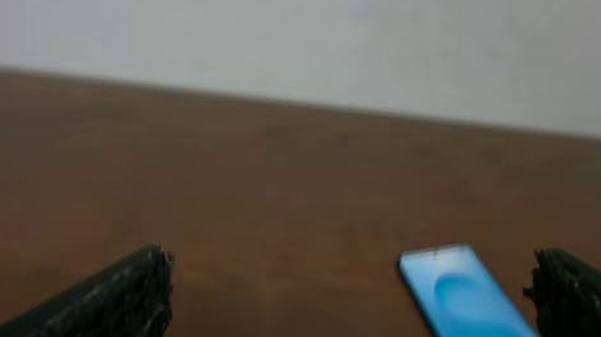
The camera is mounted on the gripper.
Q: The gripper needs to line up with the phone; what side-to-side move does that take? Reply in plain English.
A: The arm's lateral step to align the jaws with the phone is 0.094 m to the right.
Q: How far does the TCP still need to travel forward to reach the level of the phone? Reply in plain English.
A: Counting only the direction the gripper points, the phone is ahead of the jaw tips by 0.139 m.
